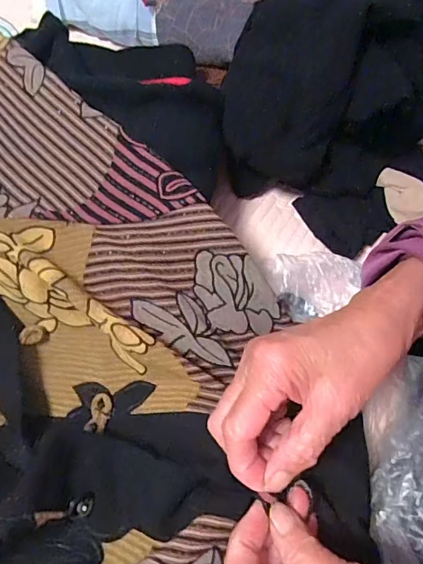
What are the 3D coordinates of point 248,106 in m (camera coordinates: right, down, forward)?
(0.031, -0.147, 0.363)

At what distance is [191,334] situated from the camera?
0.294 meters

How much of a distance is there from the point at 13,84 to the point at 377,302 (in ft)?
0.973

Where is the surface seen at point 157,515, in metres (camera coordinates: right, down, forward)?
(-0.030, 0.130, 0.271)

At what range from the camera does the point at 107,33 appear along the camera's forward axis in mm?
474

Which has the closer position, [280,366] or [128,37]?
[280,366]

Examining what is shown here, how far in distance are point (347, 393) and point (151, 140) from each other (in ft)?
0.841

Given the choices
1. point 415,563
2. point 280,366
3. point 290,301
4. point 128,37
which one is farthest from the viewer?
point 128,37

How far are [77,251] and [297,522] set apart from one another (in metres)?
0.202

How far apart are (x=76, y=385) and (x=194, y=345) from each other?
86 millimetres

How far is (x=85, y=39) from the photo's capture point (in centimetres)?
49.3

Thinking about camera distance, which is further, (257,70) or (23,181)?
(257,70)

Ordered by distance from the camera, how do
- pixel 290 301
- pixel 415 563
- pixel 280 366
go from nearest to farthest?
pixel 280 366 → pixel 415 563 → pixel 290 301

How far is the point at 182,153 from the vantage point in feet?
1.247

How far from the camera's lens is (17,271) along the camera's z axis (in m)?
0.289

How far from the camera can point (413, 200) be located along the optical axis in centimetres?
37.4

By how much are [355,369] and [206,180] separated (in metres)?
0.228

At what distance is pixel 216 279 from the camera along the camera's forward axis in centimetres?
31.0

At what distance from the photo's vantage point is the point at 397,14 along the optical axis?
0.307 m

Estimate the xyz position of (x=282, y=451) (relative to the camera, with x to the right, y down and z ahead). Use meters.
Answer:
(0.038, 0.087, 0.243)

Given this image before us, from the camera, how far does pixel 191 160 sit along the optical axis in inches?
15.15

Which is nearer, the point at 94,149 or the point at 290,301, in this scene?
the point at 94,149

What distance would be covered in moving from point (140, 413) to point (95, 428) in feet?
0.097
